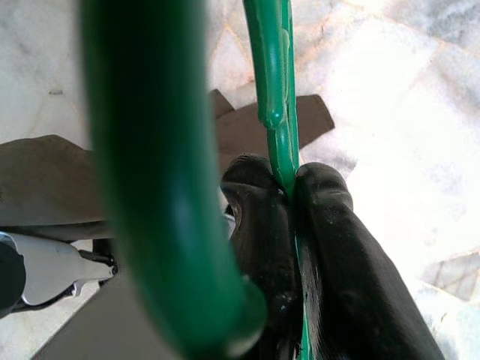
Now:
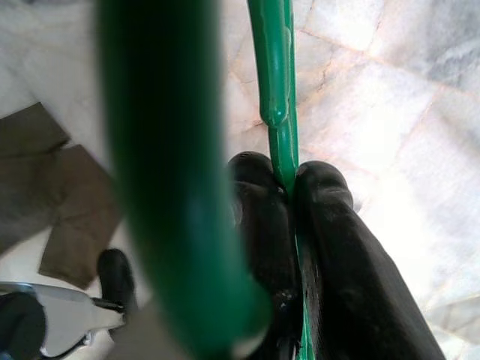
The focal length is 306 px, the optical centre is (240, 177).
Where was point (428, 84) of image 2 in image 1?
[428, 40]
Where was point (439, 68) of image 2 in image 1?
[441, 23]
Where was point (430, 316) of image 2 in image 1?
[421, 273]
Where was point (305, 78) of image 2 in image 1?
[303, 33]
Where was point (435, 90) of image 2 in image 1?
[435, 46]
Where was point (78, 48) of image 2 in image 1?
out of view
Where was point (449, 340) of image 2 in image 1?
[439, 296]
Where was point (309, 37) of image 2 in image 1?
out of view
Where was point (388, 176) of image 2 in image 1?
[384, 134]
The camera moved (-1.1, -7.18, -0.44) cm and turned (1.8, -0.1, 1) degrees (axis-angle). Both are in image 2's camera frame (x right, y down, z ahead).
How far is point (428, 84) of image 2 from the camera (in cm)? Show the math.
Same point in image 1: (428, 40)
Lens distortion: small
Without the rotation = (428, 40) rotated by (-1.8, 0.1, -1) degrees = (424, 48)
Shift in y = 48 - 84 = -36 px
Pixels from centre = 48 - 177 = -129 px
Depth = (focal length * move down - pixels from centre * move ahead) / shift = (306 * (-7.18) - (-129) * (-0.44)) / (-36) = (-2197.08 - 56.76) / (-36) = -2253.84 / (-36) = 62.6 cm
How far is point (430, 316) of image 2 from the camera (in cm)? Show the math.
Same point in image 1: (421, 273)
Lens distortion: small
Without the rotation = (421, 273) rotated by (-1.8, 0.1, -1) degrees = (425, 281)
Shift in y = 281 - 316 = -35 px
Pixels from centre = 281 - 177 = 104 px
Depth = (focal length * move down - pixels from centre * move ahead) / shift = (306 * (-7.18) - 104 * (-0.44)) / (-35) = (-2197.08 - (-45.76)) / (-35) = -2151.32 / (-35) = 61.5 cm
